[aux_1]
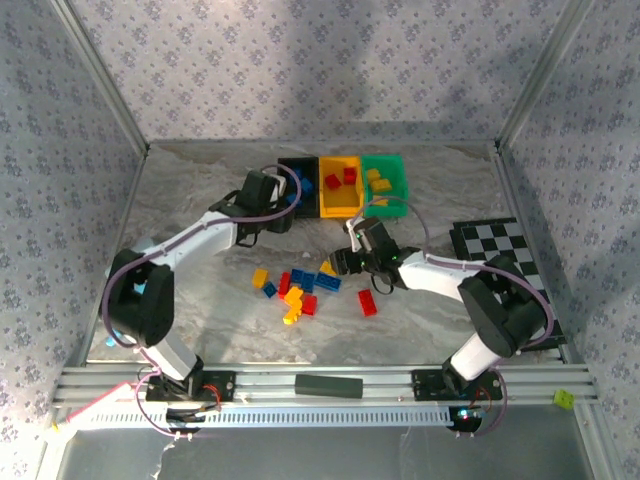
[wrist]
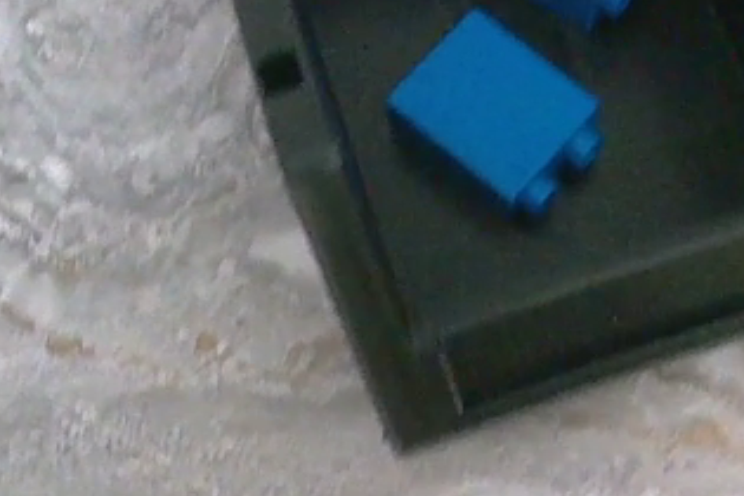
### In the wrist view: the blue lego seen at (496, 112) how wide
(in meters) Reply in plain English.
Something like 0.040m.

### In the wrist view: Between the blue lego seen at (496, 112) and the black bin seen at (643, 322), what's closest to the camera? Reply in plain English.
The black bin, it seems.

